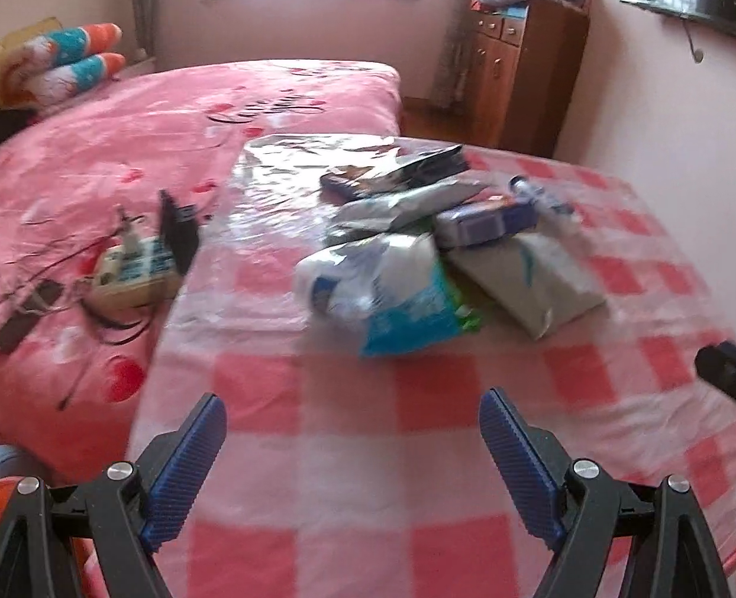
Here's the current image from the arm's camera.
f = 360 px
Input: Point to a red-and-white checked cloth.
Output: (357, 562)
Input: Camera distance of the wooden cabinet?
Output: 1.241 meters
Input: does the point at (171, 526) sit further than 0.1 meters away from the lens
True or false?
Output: false
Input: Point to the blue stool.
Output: No blue stool in view, so I can't say.
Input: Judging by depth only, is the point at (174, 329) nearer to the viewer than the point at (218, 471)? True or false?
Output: false
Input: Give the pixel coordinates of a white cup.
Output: There isn't a white cup in this view.
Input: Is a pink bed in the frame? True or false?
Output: true
